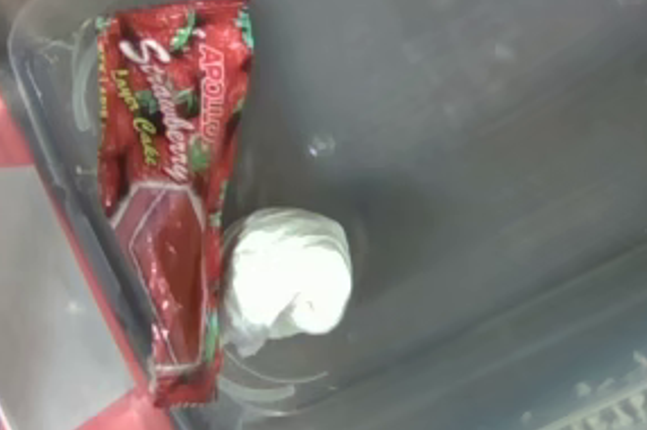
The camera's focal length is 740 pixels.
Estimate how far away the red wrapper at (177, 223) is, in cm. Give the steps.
Actual size ≈ 13.5 cm
Edge pixels: (174, 6), (181, 404)
Apparent size = √((181 − 174)² + (404 − 6)²) = 398 px
Depth = focal length × actual size / apparent size = 740 × 13.5 / 398 = 25.1 cm
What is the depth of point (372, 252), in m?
0.27
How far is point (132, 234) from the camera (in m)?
0.24
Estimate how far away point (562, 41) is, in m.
0.26
